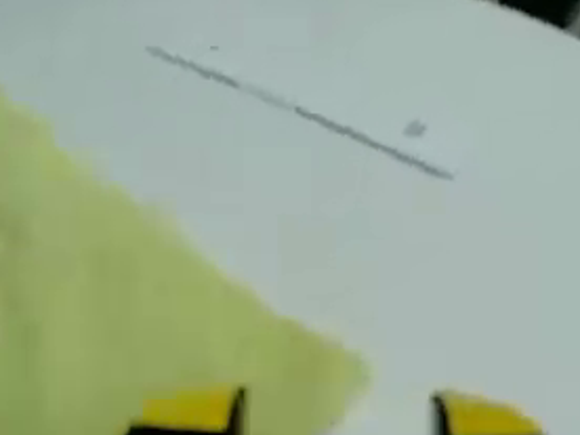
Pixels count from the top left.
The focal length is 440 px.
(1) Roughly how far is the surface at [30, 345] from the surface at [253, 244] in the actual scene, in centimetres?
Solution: 11.4 cm or so.
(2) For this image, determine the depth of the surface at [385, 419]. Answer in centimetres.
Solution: It's roughly 15.0 cm from the lens.
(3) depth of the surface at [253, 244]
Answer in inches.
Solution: Depth: 8.3 in.
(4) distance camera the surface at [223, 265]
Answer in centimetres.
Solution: The camera is 20.1 cm from the surface at [223, 265].
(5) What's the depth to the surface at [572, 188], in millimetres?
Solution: Looks like 269 mm.
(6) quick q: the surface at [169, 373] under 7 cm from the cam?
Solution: no
